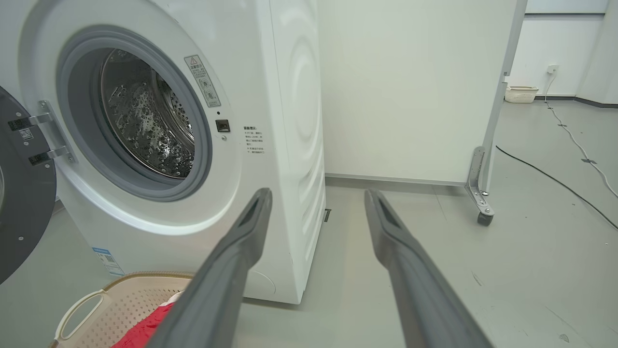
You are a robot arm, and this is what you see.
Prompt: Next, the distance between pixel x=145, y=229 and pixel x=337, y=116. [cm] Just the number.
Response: 74

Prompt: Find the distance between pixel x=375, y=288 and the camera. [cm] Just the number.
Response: 65

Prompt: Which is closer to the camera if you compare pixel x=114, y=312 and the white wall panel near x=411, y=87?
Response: pixel x=114, y=312

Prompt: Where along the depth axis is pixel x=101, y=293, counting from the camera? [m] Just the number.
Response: 0.51

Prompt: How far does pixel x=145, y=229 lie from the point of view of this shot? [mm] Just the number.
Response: 544

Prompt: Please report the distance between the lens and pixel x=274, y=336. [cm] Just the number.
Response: 55

